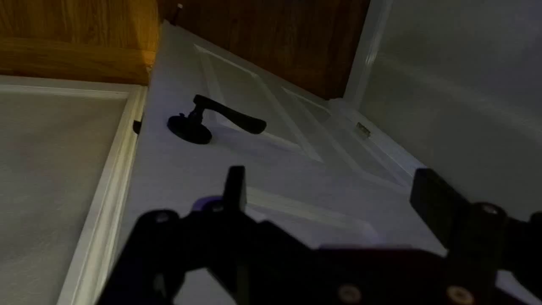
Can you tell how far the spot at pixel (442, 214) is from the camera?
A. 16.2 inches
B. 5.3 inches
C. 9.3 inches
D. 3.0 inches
B. 5.3 inches
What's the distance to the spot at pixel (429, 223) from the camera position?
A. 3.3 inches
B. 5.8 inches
B. 5.8 inches
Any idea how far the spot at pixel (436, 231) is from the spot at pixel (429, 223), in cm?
0.7 centimeters
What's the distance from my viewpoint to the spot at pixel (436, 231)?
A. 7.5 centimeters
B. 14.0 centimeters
B. 14.0 centimeters
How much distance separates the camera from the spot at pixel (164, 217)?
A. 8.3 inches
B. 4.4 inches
B. 4.4 inches
